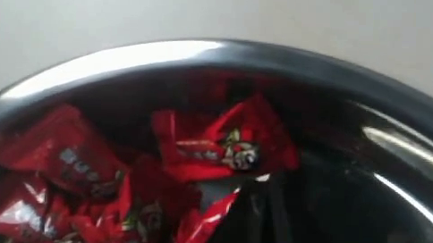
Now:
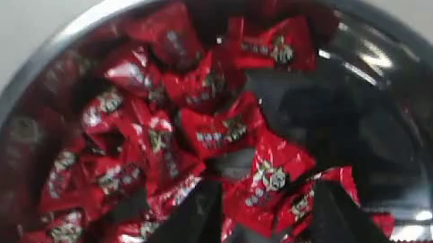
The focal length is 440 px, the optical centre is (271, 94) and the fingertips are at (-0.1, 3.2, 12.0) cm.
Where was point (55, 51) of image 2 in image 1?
out of view
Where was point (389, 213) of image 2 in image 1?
out of view
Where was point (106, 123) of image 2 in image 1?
out of view
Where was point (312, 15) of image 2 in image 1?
[275, 93]
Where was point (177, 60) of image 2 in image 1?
[89, 186]
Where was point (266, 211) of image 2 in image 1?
out of view
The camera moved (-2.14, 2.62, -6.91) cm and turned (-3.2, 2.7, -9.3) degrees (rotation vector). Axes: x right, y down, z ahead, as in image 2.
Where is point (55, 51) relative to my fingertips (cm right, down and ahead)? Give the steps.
In image 1: out of view, so can't triangulate
Depth by eye ≈ 18.7 cm
Right of the camera = (x − centre x) × depth / focal length = (55 − 271) × 18.7 / 440 = -9.2 cm
Down from the camera = (y − centre y) × depth / focal length = (51 − 94) × 18.7 / 440 = -1.8 cm
Offset = (right, down, depth) − fingertips = (-9.2, -1.8, 18.7) − (-0.1, 3.2, 12.0) = (-9.1, -5.0, 6.7) cm
Would closing now pinch that exact spot? no
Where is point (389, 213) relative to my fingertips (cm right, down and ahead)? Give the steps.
In image 1: out of view, so can't triangulate
Depth by eye ≈ 19.8 cm
Right of the camera = (x − centre x) × depth / focal length = (389 − 271) × 19.8 / 440 = 5.3 cm
Down from the camera = (y − centre y) × depth / focal length = (213 − 94) × 19.8 / 440 = 5.4 cm
Offset = (right, down, depth) − fingertips = (5.3, 5.4, 19.8) − (-0.1, 3.2, 12.0) = (5.4, 2.2, 7.8) cm
Would closing now pinch that exact spot? no
